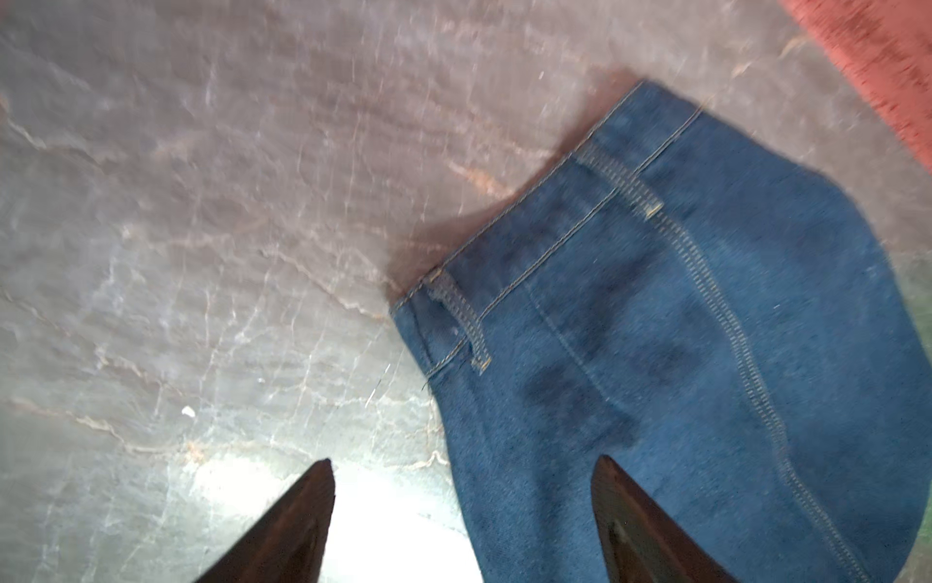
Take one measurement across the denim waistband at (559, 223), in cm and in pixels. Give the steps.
Actual size ≈ 23.7 cm
Opposite edges: (415, 358), (690, 102)
Size in the image = √((690 - 415)² + (358 - 102)²) = 376 px
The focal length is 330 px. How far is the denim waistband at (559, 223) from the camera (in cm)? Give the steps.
Depth = focal length × actual size / size in the image = 330 × 23.7 / 376 = 20.8 cm
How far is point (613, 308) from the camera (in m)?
0.210
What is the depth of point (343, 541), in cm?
18.3
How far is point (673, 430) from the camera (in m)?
0.219
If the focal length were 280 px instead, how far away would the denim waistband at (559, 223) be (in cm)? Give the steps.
Depth = focal length × actual size / size in the image = 280 × 23.7 / 376 = 17.6 cm
